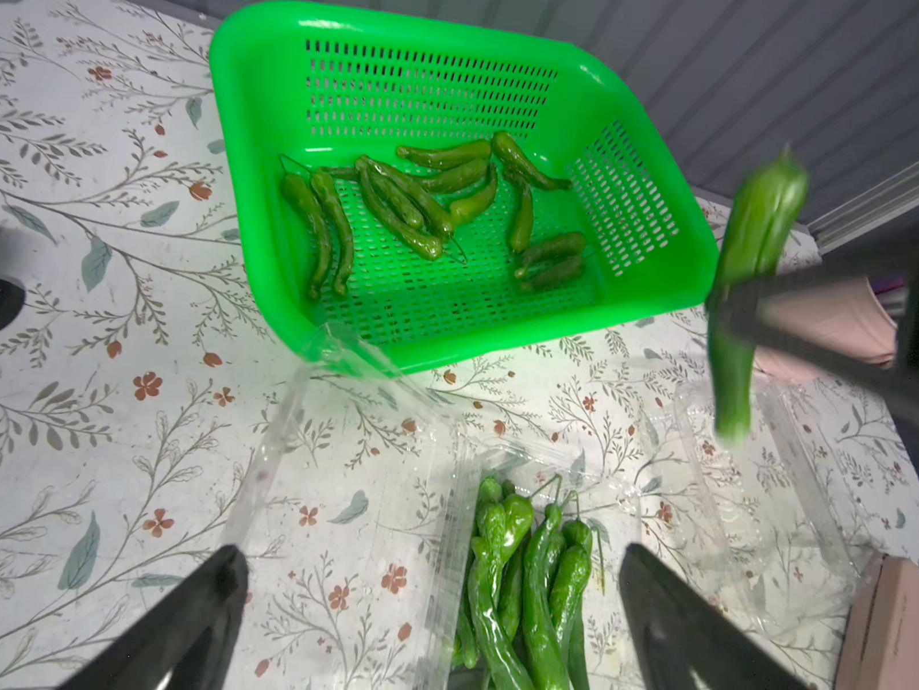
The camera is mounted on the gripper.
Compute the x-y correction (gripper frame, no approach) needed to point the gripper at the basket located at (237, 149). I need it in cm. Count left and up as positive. (+10.6, +8.1)
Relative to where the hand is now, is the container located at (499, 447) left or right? right
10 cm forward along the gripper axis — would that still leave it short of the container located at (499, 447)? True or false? True
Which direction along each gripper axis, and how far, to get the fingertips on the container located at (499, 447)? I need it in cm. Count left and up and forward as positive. (-5.7, -12.0, +17.8)
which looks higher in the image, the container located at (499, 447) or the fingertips The container located at (499, 447)
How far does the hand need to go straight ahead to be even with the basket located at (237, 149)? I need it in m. 0.175
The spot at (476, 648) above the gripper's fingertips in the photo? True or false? False
